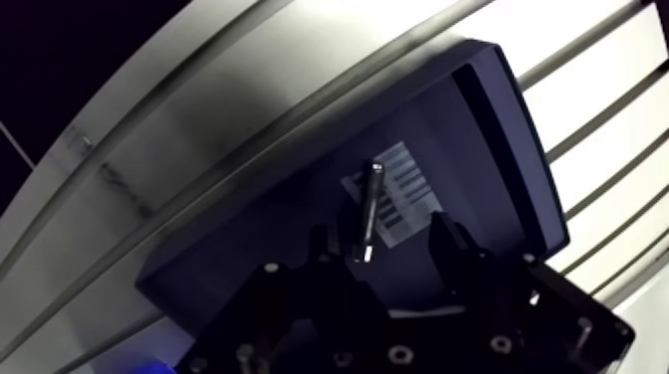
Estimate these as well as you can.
### How far back is the surface at (376, 125) relative to the surface at (253, 354), as seen by the camera in cm? A rough figure will do. Say it as you would aloud.
eight centimetres

### Say which is nearer to the lens: the surface at (71, 248) or the surface at (245, 58).
the surface at (245, 58)

### Which of these is closer to the viewer: the surface at (263, 20) or the surface at (77, 198)?
the surface at (263, 20)

### From the viewpoint of this shot, is the surface at (184, 280) under 30 centimetres away?
yes

### Between the surface at (184, 280) and the surface at (71, 248), how far is it in cm? A rough figure will do. Say it as you would aloud.
eight centimetres

### what's the real distance the surface at (245, 58) to the surface at (77, 198)
(in cm) A rough figure will do. Say it as you would aloud.
thirteen centimetres

